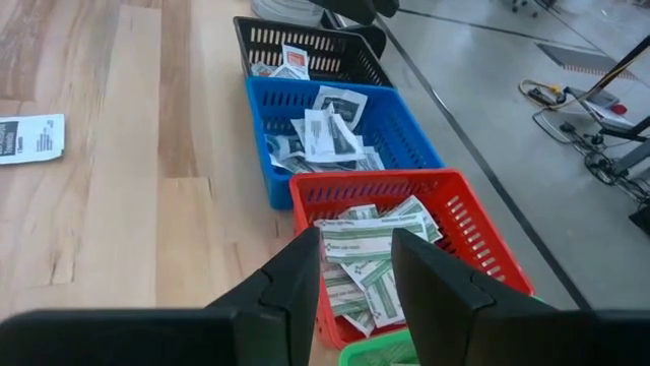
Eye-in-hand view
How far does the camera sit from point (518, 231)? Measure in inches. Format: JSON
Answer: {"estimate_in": 64.5}
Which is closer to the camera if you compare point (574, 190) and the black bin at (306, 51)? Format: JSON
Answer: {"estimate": "black bin at (306, 51)"}
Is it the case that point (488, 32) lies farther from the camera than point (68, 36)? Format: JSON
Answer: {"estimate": true}
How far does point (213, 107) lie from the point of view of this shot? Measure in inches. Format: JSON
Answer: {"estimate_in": 12.8}
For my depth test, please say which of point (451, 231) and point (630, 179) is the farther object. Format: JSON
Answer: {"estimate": "point (630, 179)"}
